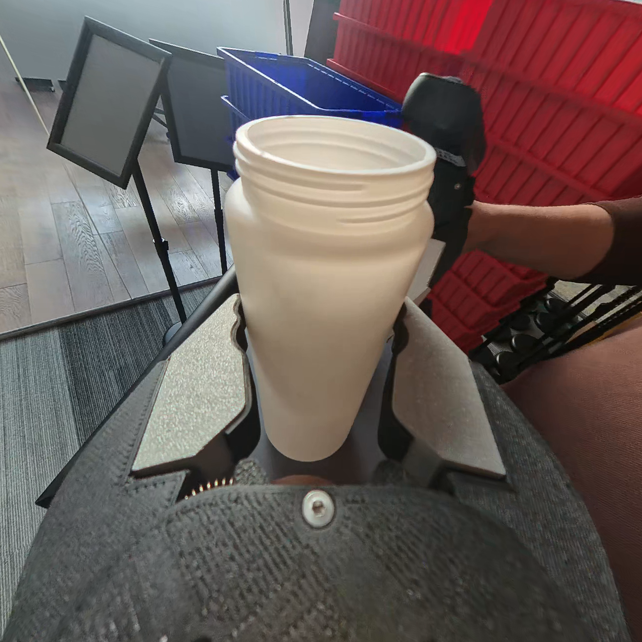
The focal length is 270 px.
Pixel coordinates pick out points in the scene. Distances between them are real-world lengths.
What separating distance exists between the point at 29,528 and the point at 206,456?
1360 millimetres

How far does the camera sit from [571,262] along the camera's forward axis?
0.320 metres

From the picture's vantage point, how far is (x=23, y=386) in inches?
43.74

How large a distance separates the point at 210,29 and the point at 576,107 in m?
1.093

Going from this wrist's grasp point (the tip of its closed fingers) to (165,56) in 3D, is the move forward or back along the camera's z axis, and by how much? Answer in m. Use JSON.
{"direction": "forward", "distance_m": 0.437}

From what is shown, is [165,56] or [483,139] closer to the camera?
[483,139]

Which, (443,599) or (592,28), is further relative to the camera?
(592,28)

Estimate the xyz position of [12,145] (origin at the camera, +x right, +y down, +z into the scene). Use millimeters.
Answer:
(-2452, -1392, 2141)

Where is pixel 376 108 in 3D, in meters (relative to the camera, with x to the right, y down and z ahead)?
(0.133, -0.516, 0.654)

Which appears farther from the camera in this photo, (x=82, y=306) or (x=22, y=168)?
(x=22, y=168)

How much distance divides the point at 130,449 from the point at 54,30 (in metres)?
1.261

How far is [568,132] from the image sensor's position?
457 mm

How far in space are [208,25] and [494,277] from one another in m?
1.188

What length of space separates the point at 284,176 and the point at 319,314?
3.9cm

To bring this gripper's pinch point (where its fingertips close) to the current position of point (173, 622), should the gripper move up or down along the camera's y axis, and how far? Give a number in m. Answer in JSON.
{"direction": "down", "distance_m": 0.058}

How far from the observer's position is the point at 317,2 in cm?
91.0

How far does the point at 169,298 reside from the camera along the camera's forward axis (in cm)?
152.9

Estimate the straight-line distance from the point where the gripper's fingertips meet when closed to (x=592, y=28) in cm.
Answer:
64.0

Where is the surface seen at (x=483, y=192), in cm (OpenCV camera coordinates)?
(35.8, -28.3, 59.5)

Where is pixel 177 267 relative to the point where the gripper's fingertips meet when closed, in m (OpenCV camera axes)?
(-0.898, -0.318, 1.528)

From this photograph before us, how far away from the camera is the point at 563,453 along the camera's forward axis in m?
0.208

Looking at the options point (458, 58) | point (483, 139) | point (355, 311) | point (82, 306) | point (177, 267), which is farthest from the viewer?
point (177, 267)

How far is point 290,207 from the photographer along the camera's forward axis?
2.45 inches

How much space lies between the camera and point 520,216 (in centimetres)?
29.6

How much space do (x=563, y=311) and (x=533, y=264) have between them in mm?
2402

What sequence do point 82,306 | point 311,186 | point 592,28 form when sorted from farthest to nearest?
point 82,306
point 592,28
point 311,186

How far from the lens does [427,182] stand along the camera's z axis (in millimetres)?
71
